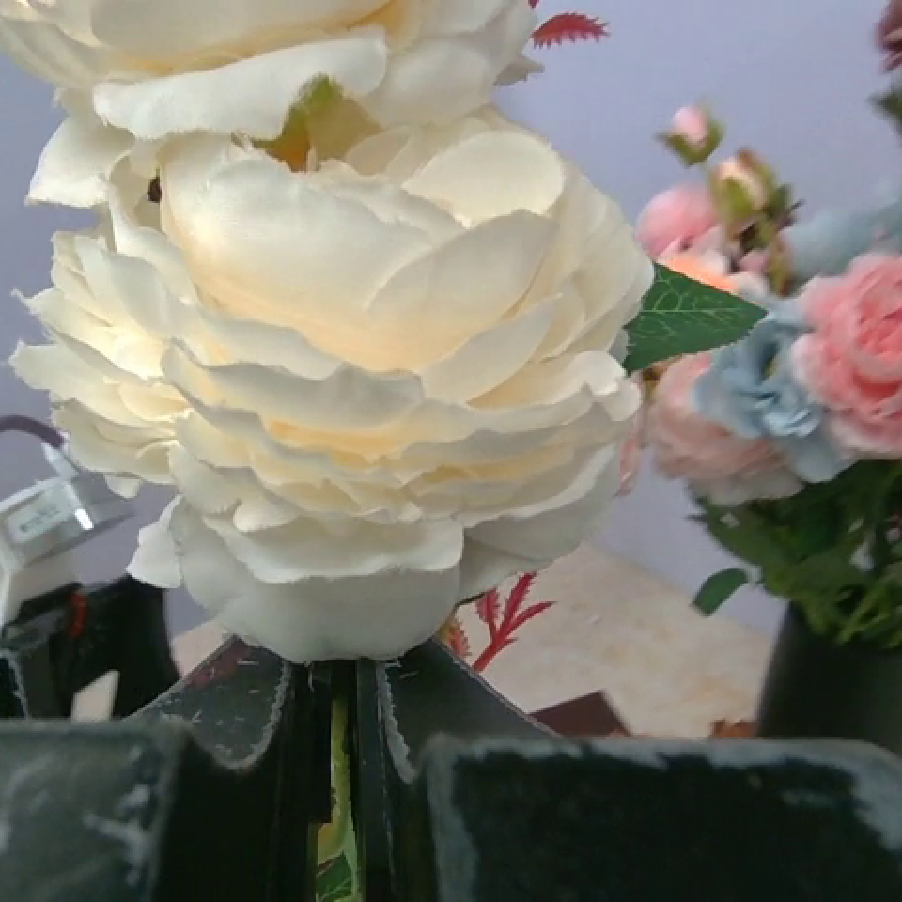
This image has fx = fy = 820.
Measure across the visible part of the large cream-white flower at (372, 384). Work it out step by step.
Physical size ~ 5.4 cm
Edges: (224, 140), (493, 583)
Apparent size = sqrt((493 - 224)**2 + (583 - 140)**2) = 518 px
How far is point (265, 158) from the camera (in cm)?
7.5
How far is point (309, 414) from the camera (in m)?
0.074
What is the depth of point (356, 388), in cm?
7.3
